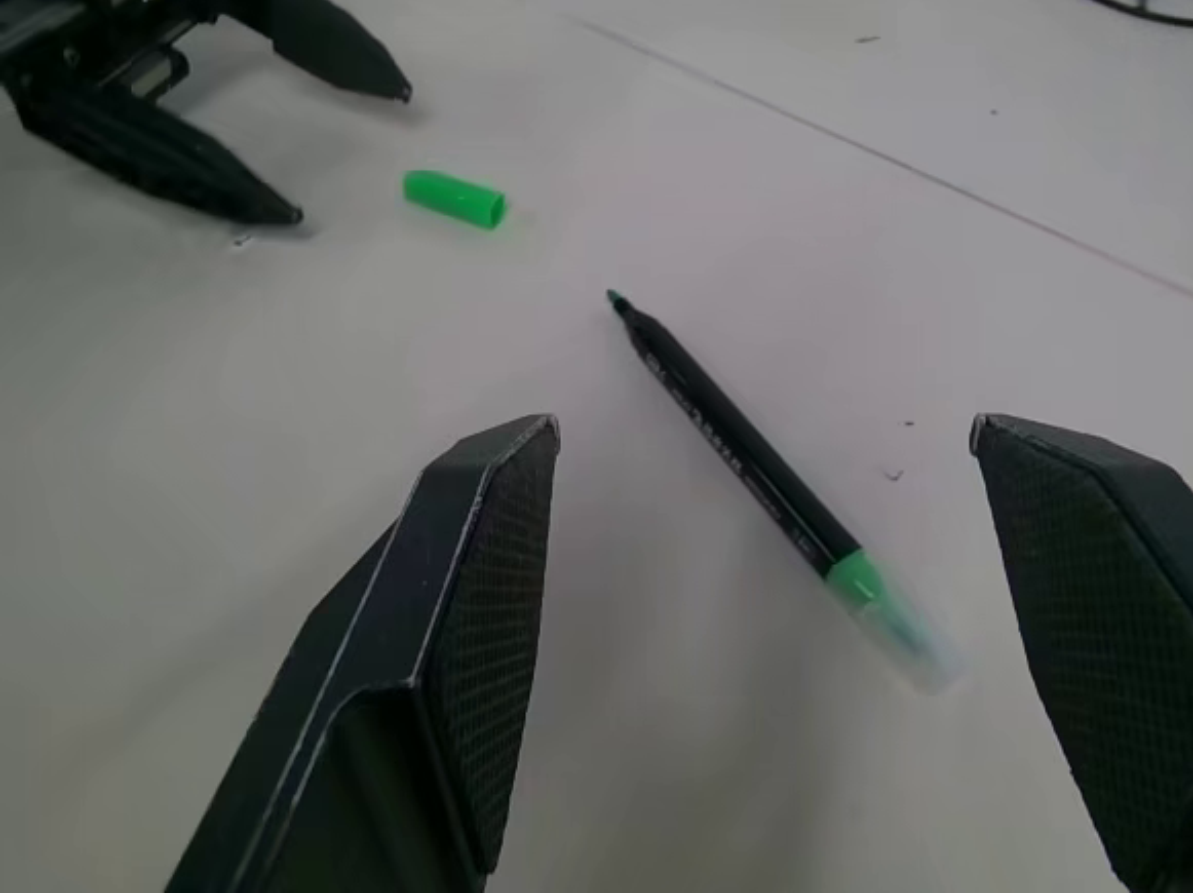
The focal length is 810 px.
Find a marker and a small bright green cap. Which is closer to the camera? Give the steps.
Marker: pixel (883, 610), depth ≈ 18.1 cm
Small bright green cap: pixel (463, 200), depth ≈ 25.2 cm
Depths: 18.1 < 25.2
Closer: marker
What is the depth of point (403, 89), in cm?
27.9
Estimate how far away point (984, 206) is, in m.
0.290
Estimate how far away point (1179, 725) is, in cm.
6.1
